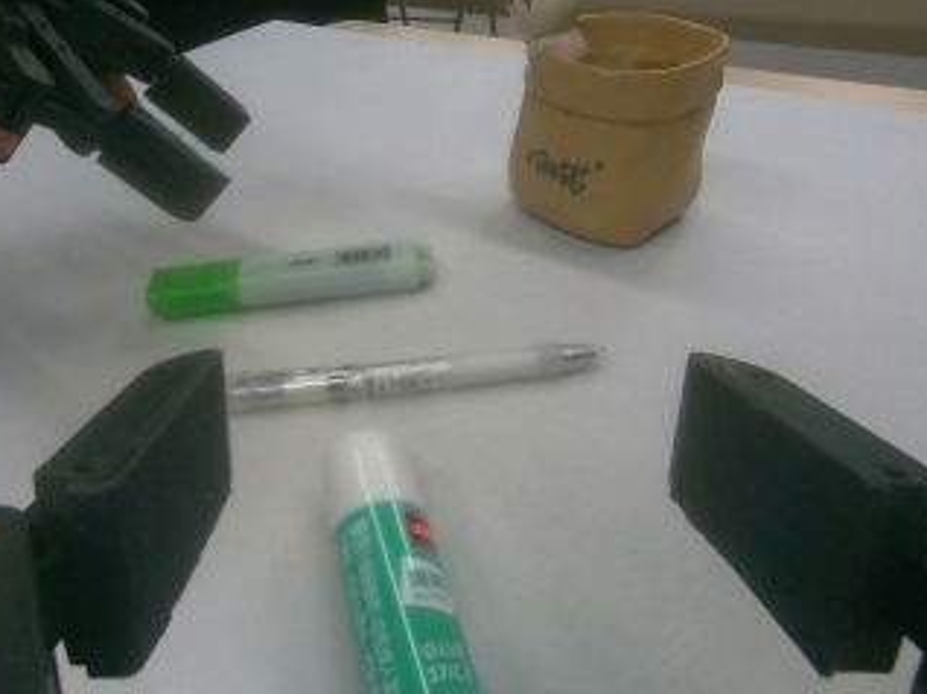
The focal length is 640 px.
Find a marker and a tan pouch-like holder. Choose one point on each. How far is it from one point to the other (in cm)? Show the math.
Marker: pixel (237, 284), depth: about 26.4 cm
Tan pouch-like holder: pixel (604, 153), depth: about 25.5 cm
Difference in the image plane: about 15.9 cm
Depth difference = 26.4 - 25.5 = 0.9 cm
Total distance = sqrt(difference in the image plane^2 + depth difference^2) = sqrt(15.9^2 + 0.9^2) = 15.9 cm
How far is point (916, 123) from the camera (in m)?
0.350
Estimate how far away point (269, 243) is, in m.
0.315
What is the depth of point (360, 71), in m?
0.502
